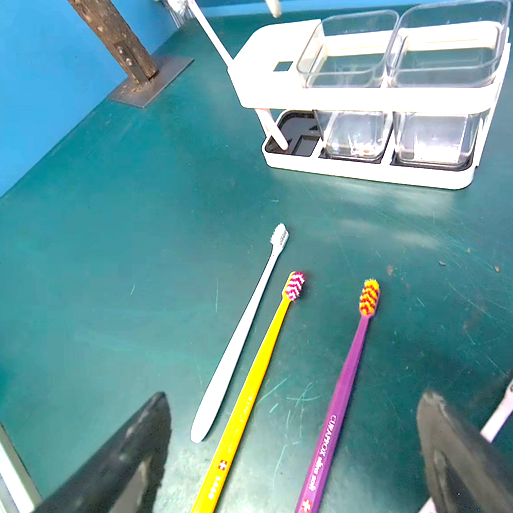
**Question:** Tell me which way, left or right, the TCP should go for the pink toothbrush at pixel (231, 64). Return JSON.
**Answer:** {"value": "left"}

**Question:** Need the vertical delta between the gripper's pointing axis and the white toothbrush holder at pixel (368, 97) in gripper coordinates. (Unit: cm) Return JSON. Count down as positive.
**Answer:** {"down_cm": -8}

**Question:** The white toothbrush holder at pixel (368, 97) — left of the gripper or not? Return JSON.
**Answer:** {"value": false}

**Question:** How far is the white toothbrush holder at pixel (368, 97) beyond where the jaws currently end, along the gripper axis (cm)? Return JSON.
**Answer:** {"value_cm": 21}

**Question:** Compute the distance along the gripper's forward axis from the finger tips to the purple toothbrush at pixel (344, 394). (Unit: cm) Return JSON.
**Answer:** {"value_cm": 9}

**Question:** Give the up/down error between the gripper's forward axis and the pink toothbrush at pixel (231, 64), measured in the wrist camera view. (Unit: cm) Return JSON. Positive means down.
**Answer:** {"down_cm": -10}

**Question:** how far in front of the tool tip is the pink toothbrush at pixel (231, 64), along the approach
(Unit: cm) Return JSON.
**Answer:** {"value_cm": 25}

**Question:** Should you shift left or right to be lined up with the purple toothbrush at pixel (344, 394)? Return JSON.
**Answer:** {"value": "right"}

